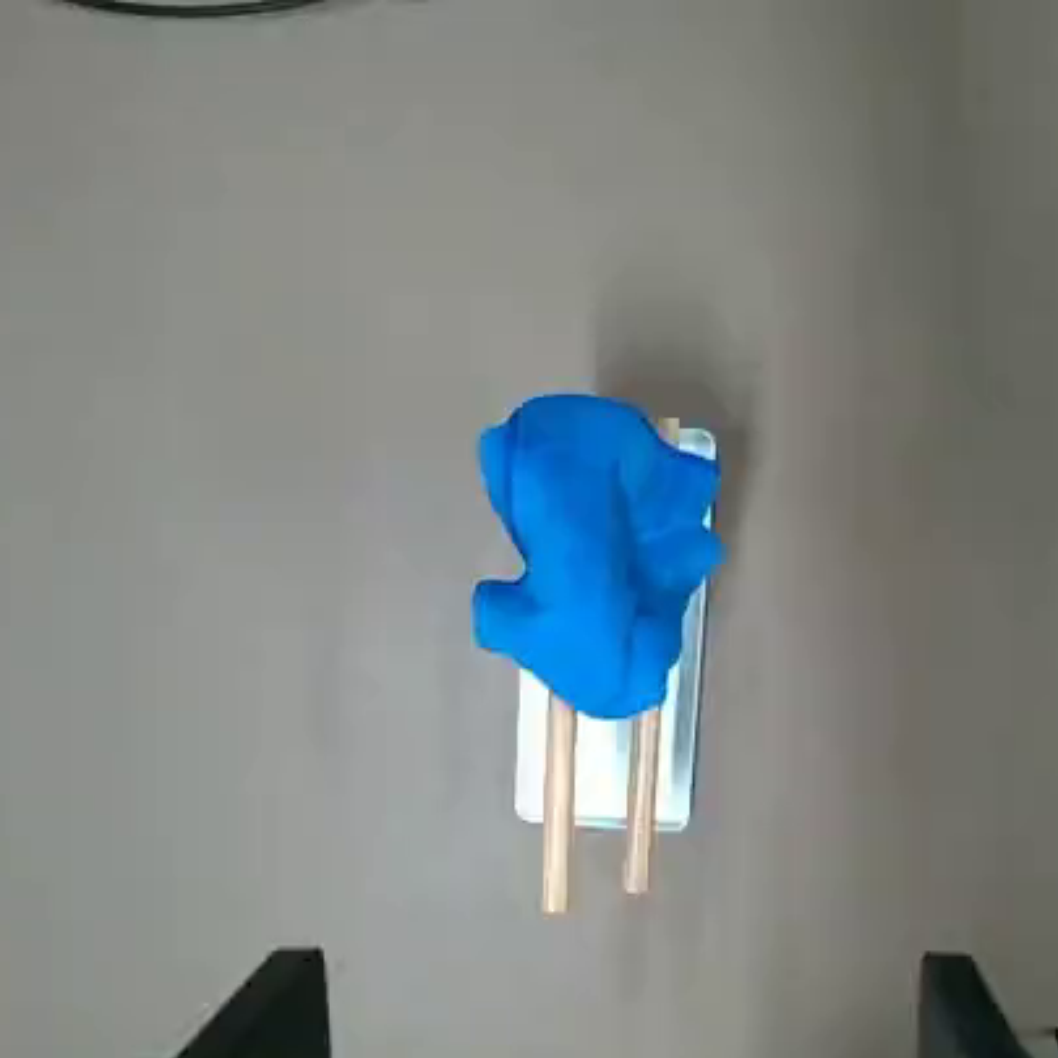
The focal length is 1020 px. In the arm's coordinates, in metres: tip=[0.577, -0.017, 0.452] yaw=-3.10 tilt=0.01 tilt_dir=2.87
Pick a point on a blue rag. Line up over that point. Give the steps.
Blue rag: pixel (602, 508)
Where the gripper would land: (669, 669)
Offset right in the image ~ -0.027 m
Offset up in the image ~ 0.070 m
Image right, in the arm's axes = (cos(yaw), sin(yaw)) = (cos(-3.10), sin(-3.10)) = (-0.999, -0.042)
Image up, in the arm's axes = (-sin(yaw), cos(yaw)) = (0.042, -0.999)
Move = offset right * image right + offset up * image up = -0.027 * (-0.999, -0.042) + 0.070 * (0.042, -0.999) = (0.030, -0.069) m
Target = tip + move = (0.577, -0.017) + (0.030, -0.069) = (0.607, -0.086) m
Length of the move = sqrt(0.030**2 + (-0.069)**2) = 0.075 m
Already lined up (within 0.02 m)? 0.075 >= 0.02, so no
